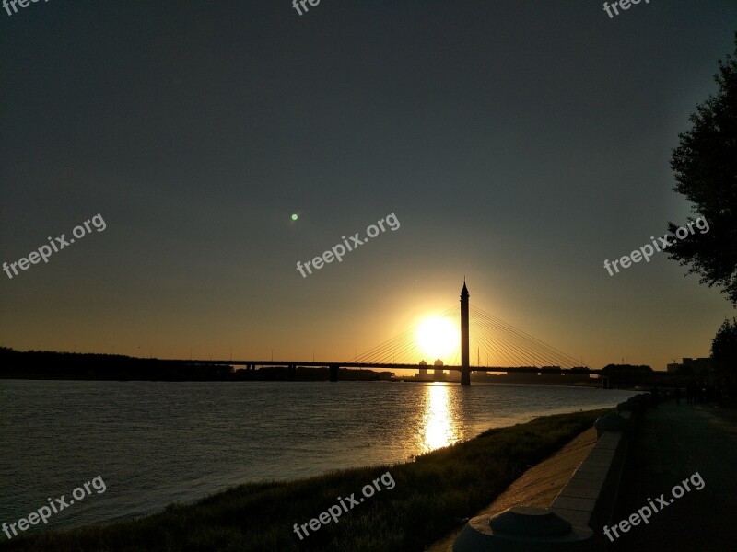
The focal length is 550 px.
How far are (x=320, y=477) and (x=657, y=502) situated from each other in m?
10.9

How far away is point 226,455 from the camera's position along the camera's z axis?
95.0 feet

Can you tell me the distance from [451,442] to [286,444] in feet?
33.0

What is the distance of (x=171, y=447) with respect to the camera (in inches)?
1294

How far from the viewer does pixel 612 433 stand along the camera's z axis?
15594 millimetres

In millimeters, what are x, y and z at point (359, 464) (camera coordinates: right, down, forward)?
(-396, 8520, 25031)

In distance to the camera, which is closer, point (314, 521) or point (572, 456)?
point (314, 521)

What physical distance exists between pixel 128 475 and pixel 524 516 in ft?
75.9

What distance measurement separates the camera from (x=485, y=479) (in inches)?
579

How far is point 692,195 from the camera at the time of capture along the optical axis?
22.1m

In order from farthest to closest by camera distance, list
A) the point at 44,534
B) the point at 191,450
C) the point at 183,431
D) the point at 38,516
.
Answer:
1. the point at 183,431
2. the point at 191,450
3. the point at 38,516
4. the point at 44,534

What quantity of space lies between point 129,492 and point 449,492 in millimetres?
12940

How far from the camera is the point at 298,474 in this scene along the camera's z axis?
74.1ft

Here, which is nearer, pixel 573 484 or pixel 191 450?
pixel 573 484

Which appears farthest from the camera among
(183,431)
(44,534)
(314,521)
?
(183,431)

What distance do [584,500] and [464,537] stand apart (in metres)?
3.27

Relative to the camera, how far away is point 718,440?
18703mm

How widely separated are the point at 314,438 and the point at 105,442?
13.4 m

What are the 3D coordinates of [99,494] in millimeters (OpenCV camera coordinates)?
(-9600, 7795, 19719)

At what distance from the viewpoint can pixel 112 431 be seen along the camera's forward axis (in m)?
41.7

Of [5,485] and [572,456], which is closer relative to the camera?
[572,456]

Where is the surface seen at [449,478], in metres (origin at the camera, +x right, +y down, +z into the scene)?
(2.21, 5.57, 15.17)

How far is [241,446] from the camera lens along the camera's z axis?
3272cm
